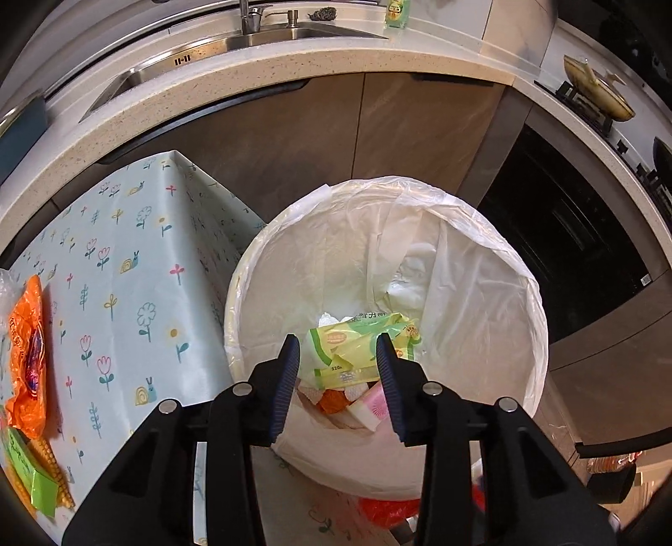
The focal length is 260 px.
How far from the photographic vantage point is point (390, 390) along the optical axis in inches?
3.47

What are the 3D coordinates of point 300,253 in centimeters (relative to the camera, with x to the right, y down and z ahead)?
(-3.3, -1.8, 23.3)

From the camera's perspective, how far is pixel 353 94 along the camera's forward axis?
34.5 cm

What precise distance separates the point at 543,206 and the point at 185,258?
0.863 m

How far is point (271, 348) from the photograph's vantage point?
202 millimetres

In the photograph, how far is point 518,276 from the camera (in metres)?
0.191

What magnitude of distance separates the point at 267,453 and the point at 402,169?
24.58 inches

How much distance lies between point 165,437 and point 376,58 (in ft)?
1.473

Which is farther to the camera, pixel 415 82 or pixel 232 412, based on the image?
pixel 415 82

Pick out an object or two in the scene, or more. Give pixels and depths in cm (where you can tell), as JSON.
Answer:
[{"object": "sink", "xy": [261, 38]}, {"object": "yellow-green wrapper", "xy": [360, 348], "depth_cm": 28.1}, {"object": "white-lined trash bin", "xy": [496, 269], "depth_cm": 21.3}, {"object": "green-yellow packet", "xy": [33, 474]}, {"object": "dark oven", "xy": [563, 234]}, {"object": "floral cloth", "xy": [125, 294], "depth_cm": 13.8}]

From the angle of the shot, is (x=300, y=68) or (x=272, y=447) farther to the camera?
(x=300, y=68)

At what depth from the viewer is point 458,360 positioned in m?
0.281

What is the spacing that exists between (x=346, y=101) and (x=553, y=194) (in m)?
0.639

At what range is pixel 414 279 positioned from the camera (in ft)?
0.996

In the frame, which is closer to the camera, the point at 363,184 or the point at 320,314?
the point at 363,184

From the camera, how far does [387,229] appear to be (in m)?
0.259

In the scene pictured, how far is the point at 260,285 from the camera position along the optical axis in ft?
0.609

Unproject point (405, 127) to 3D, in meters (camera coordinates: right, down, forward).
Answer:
(0.142, -0.304, 0.465)
